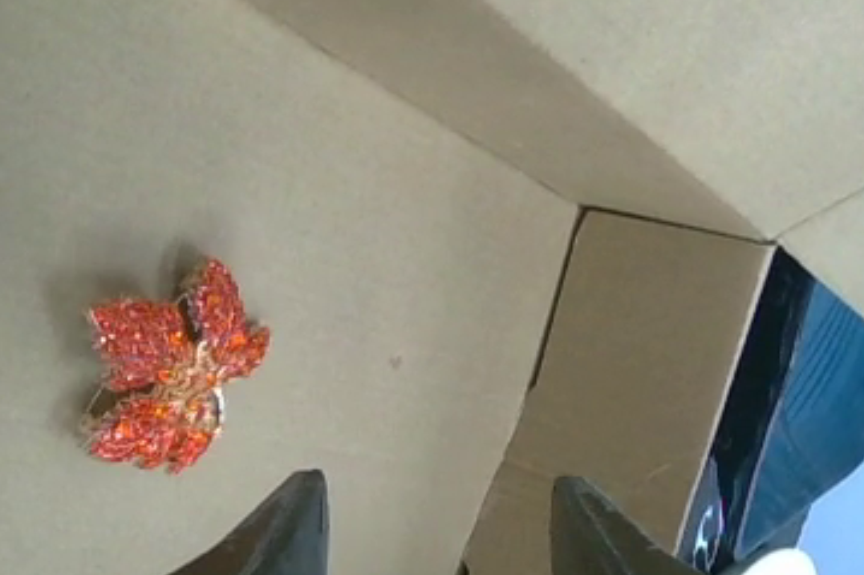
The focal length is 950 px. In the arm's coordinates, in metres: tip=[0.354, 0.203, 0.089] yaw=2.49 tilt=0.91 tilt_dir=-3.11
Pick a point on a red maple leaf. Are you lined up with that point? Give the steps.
Red maple leaf: pixel (174, 354)
Going straight down, the gripper lands at: (198, 383)
Gap right in the image ≈ -0.006 m
Gap up in the image ≈ 0.008 m
Image right, in the arm's axes = (cos(yaw), sin(yaw)) = (cos(2.49), sin(2.49)) = (-0.795, 0.606)
Image up, in the arm's axes = (-sin(yaw), cos(yaw)) = (-0.606, -0.795)
Move = gap right × image right + gap up × image up = -0.006 × (-0.795, 0.606) + 0.008 × (-0.606, -0.795) = (0.000, -0.010) m
Target = tip + move = (0.354, 0.203) + (0.000, -0.010) = (0.354, 0.193) m
Distance to move = √(0.000² + (-0.010)²) = 0.010 m
Lined up (within 0.02 m)? 0.010 < 0.02, so yes
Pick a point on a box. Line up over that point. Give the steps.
Box: pixel (494, 70)
Going straight down, the gripper lands at: (198, 383)
Gap right in the image ≈ 0.053 m
Gap up in the image ≈ 0.061 m
Image right, in the arm's axes = (cos(yaw), sin(yaw)) = (cos(2.49), sin(2.49)) = (-0.795, 0.606)
Image up, in the arm's axes = (-sin(yaw), cos(yaw)) = (-0.606, -0.795)
Move = gap right × image right + gap up × image up = 0.053 × (-0.795, 0.606) + 0.061 × (-0.606, -0.795) = (-0.079, -0.016) m
Target = tip + move = (0.354, 0.203) + (-0.079, -0.016) = (0.275, 0.187) m
Distance to move = √((-0.079)² + (-0.016)²) = 0.081 m
Already lined up (within 0.02 m)? 0.081 ≥ 0.02, so no
